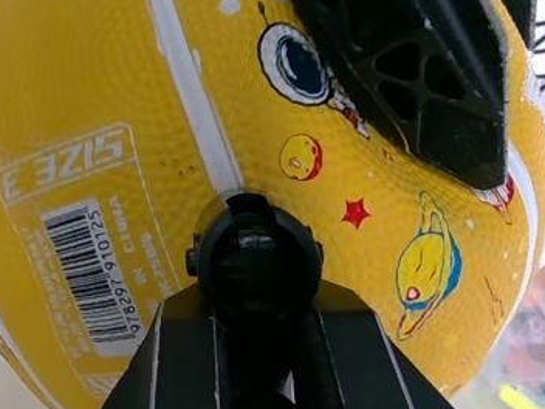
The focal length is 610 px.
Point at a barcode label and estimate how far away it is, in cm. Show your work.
Pixel: (78, 236)
Endpoints: (69, 208), (122, 355)
Apparent size = sqrt((122 - 69)**2 + (355 - 208)**2) = 156 px
Physical size ~ 2.8 cm
Distance from the camera = focal length * physical size / apparent size = 610 * 2.8 / 156 = 10.9 cm
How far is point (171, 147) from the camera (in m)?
0.10
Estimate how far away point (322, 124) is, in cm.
10.2
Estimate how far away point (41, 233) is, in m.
0.11
